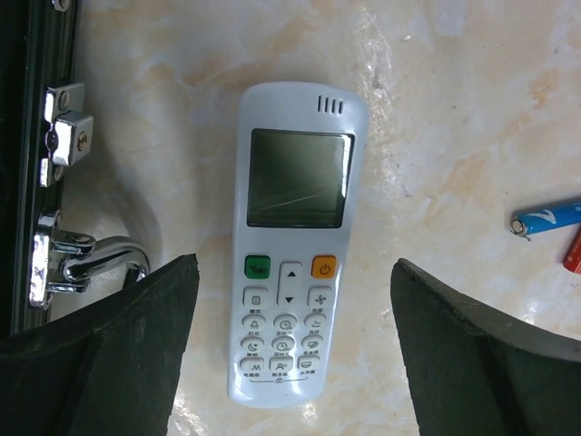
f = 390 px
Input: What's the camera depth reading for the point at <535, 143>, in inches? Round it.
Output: 7 inches.
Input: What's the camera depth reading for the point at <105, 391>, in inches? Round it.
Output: 3 inches.
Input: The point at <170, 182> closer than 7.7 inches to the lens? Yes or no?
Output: Yes.
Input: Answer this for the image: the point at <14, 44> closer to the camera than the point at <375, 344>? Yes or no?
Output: Yes.
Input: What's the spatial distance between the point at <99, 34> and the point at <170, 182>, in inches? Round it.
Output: 2 inches.
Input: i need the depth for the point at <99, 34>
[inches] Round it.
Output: 5 inches.
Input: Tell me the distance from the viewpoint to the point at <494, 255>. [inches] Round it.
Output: 8 inches.
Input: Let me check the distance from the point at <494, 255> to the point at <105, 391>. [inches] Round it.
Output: 7 inches.
